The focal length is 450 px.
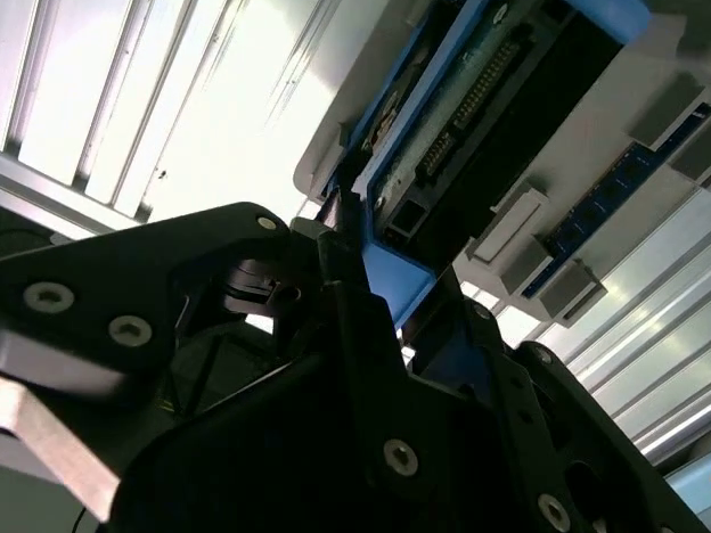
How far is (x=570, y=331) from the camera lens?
33.6 cm

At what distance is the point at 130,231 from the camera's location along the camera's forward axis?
8.3 centimetres

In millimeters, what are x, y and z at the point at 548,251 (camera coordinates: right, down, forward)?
(118, -9, 276)

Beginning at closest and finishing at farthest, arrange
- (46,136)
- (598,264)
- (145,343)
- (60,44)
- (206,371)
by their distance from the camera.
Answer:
(145,343) < (60,44) < (46,136) < (598,264) < (206,371)

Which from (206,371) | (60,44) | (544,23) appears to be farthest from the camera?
(206,371)

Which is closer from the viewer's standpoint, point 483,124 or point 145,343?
point 145,343

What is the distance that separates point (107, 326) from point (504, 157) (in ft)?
0.290

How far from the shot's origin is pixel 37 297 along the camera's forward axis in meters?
0.063

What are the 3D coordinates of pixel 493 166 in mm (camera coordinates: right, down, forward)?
(33, -24, 107)

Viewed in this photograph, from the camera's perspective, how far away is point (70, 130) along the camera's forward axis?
25.7 cm

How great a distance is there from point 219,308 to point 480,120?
0.244ft

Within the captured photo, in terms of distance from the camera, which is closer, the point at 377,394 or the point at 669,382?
the point at 377,394

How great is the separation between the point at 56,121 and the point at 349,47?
0.565ft

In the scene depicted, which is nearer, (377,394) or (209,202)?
(377,394)

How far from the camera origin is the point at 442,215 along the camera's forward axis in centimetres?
11.4

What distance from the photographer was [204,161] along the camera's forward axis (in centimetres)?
26.8

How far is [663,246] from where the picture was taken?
29.8 cm

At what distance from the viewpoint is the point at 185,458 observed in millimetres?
58

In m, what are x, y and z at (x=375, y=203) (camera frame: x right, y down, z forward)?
(0.006, -0.019, 0.133)

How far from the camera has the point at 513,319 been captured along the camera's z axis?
1.082 ft

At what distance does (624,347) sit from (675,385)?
0.216 ft

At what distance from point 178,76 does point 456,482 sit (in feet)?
0.812

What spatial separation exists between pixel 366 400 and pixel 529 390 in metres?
0.041
